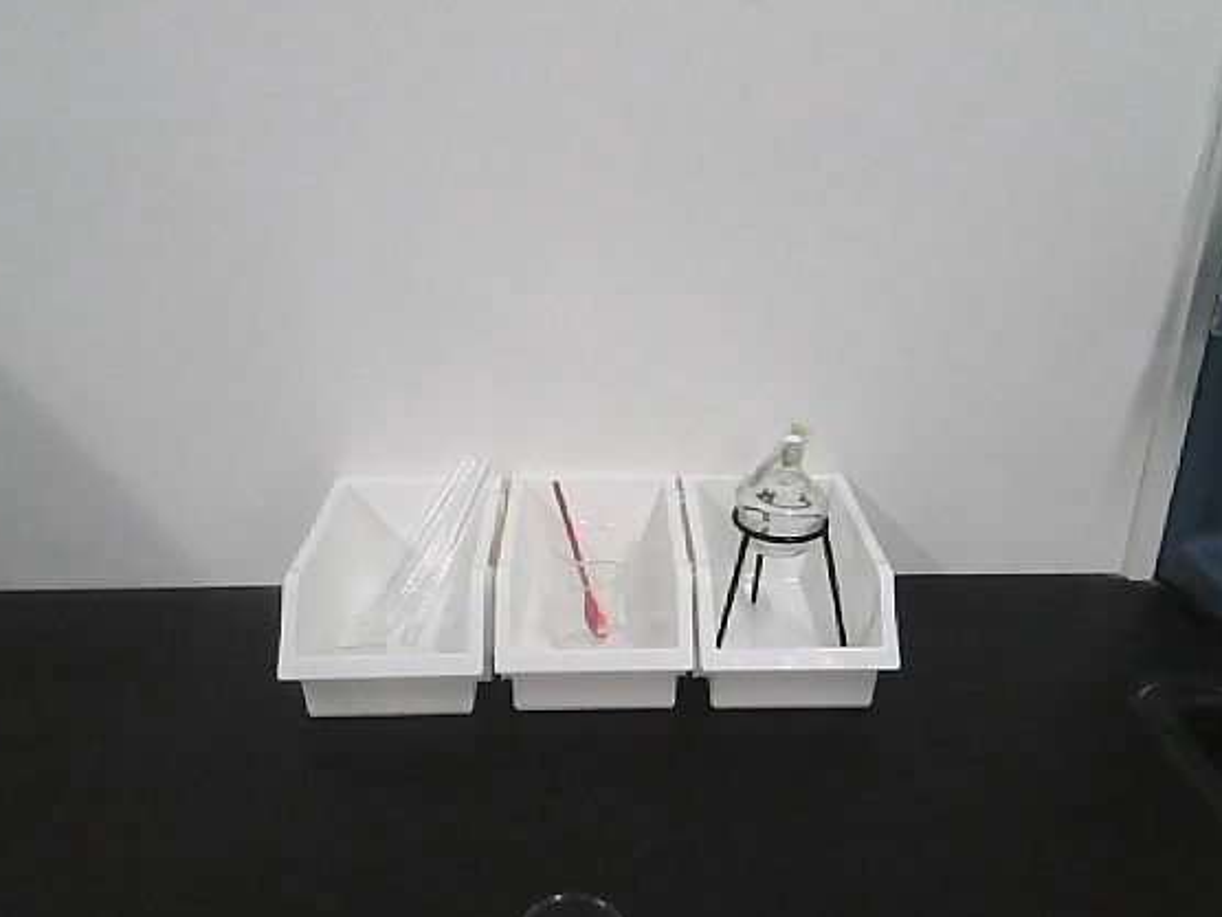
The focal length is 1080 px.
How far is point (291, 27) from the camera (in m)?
0.855
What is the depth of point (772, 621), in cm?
98.8
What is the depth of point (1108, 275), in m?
0.962
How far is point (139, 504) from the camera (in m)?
1.019
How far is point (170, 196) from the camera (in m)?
0.905
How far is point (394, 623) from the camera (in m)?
0.971
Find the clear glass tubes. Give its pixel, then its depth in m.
(475, 487), 0.989 m
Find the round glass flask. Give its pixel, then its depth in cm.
(783, 506), 91.5 cm
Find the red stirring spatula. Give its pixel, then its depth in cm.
(596, 612), 95.9 cm
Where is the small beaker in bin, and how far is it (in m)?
(568, 621), 0.970 m
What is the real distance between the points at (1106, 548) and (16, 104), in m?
1.049
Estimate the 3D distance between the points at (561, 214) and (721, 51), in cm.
18.4
